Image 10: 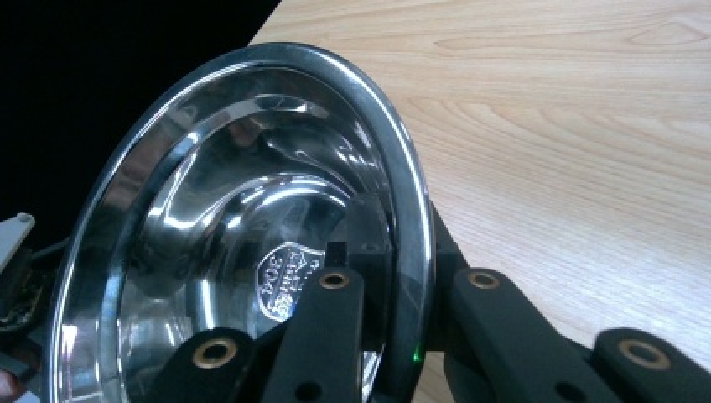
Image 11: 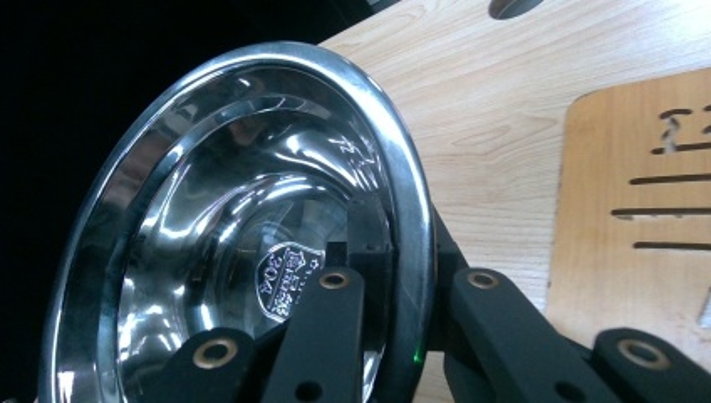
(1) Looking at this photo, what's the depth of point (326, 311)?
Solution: Roughly 6.4 cm.
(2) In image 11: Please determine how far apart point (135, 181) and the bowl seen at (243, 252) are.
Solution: Roughly 6.4 cm.
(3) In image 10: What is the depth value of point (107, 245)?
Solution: Roughly 17.3 cm.
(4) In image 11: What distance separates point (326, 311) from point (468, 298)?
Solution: Roughly 2.7 cm.
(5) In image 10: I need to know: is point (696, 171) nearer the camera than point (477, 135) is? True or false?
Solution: True.
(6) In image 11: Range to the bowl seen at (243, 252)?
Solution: Roughly 18.5 cm.
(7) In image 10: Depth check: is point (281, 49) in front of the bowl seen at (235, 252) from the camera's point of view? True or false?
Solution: True.
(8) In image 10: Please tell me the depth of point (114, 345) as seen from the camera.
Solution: Roughly 16.5 cm.
